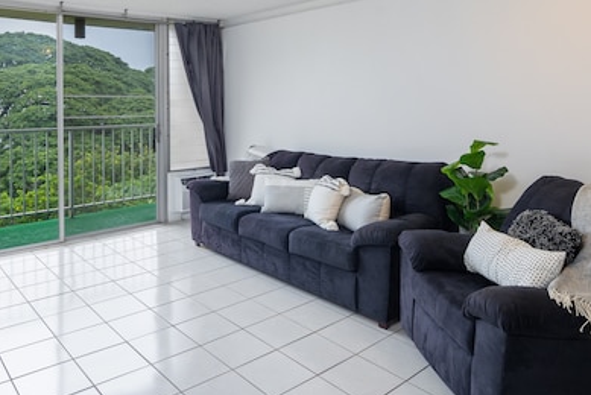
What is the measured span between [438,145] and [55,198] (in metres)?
3.79

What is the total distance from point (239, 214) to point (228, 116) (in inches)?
76.7

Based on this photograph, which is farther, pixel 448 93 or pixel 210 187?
pixel 210 187

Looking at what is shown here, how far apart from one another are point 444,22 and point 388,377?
2548 millimetres

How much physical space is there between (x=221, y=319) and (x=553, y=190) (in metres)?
2.03

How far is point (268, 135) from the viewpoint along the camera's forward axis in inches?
204

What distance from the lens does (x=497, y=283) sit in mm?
2433

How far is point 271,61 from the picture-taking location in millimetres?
5037

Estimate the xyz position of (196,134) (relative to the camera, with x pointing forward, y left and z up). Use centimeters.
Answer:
(552, 115, 73)

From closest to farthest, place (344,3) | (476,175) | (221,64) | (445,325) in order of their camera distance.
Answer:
1. (445,325)
2. (476,175)
3. (344,3)
4. (221,64)

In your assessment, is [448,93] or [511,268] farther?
[448,93]

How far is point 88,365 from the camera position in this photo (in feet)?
8.02

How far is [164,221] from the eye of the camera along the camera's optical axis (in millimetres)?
5474

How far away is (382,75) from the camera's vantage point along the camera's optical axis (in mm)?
4099

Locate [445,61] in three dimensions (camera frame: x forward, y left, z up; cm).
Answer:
(371, -108, 100)

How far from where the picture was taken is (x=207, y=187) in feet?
14.7

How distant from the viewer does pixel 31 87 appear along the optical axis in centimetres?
497

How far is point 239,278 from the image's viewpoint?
3.81m

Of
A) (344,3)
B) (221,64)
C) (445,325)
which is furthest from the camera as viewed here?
(221,64)

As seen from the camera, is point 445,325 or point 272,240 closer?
point 445,325

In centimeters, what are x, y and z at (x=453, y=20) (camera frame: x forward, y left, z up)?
(364, -112, 127)

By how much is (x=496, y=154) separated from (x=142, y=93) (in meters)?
3.88

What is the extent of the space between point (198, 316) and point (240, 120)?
114 inches
